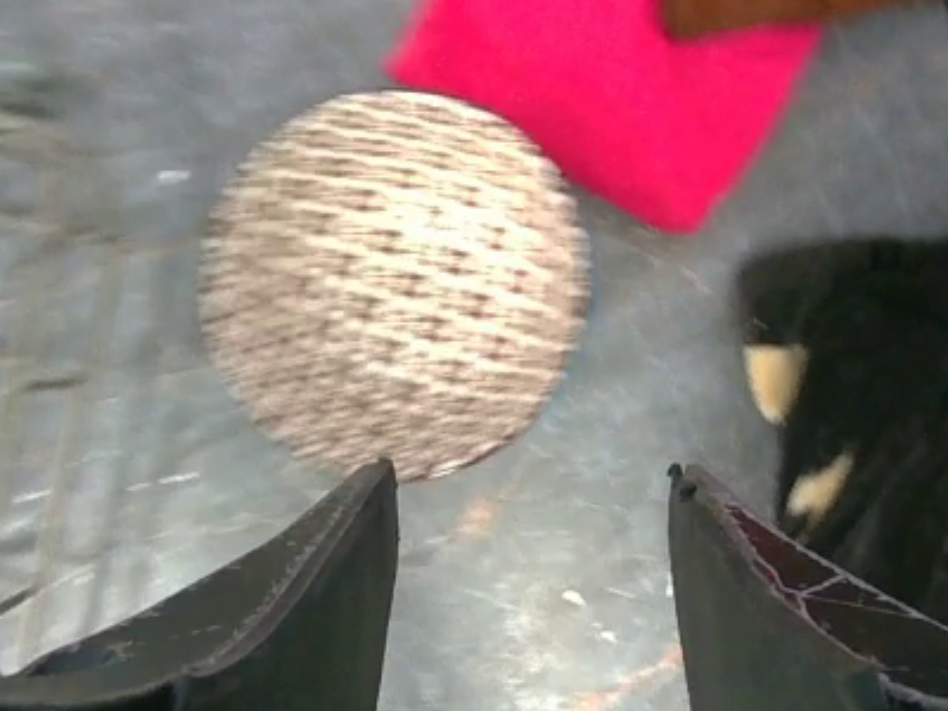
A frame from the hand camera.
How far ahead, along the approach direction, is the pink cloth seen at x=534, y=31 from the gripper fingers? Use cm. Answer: approximately 28.5 centimeters
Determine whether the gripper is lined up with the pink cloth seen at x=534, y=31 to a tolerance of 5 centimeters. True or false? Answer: false
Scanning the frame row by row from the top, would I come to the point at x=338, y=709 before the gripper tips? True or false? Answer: false
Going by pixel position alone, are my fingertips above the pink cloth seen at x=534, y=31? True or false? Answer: false
